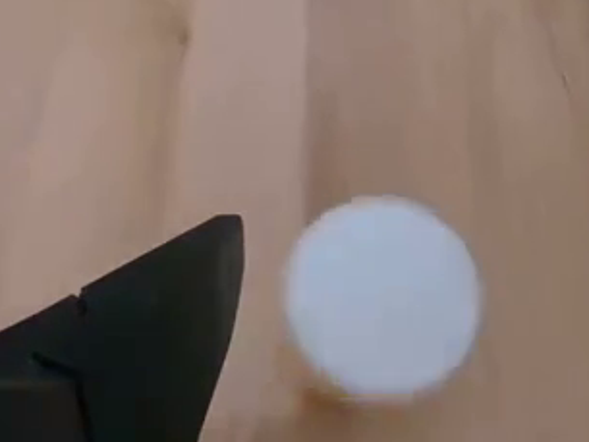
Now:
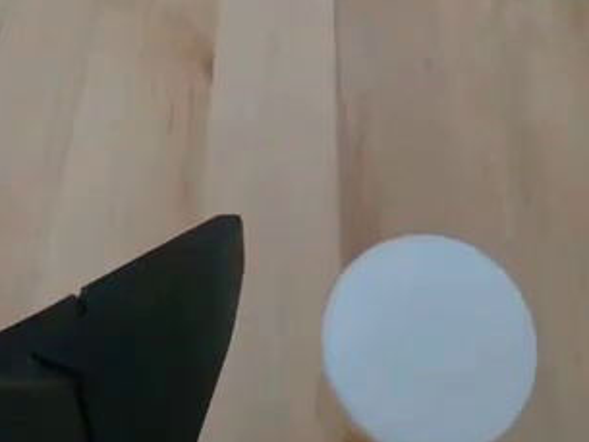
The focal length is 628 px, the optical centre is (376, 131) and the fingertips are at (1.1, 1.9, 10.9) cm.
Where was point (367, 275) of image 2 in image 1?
[332, 234]
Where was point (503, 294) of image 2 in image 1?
[454, 255]
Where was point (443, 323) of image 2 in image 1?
[399, 279]
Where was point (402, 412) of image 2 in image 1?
[361, 353]
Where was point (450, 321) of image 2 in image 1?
[406, 277]
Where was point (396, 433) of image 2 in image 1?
[354, 371]
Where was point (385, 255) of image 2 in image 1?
[348, 217]
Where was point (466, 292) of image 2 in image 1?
[421, 253]
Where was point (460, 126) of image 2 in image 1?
[424, 109]
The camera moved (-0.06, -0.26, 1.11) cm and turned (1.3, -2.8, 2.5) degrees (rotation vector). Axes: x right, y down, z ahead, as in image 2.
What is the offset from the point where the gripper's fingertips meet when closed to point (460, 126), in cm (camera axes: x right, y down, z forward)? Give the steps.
Same point in image 1: (424, 109)
Lens distortion: small
Without the rotation = (424, 109) rotated by (-1.3, 2.8, -2.5) degrees = (454, 120)
Shift in x = 454 - 460 = -6 px, too small to triangulate
Depth by eye ≈ 23.1 cm
Right of the camera = (x - centre x) * depth / focal length = (460 - 376) * 23.1 / 628 = 3.1 cm
Down from the camera = (y - centre y) * depth / focal length = (126 - 131) * 23.1 / 628 = -0.2 cm
From the fingertips = (right, down, depth) - fingertips = (3.1, -0.2, 23.1) - (1.1, 1.9, 10.9) = (2.0, -2.1, 12.2) cm
Between the fingers? no
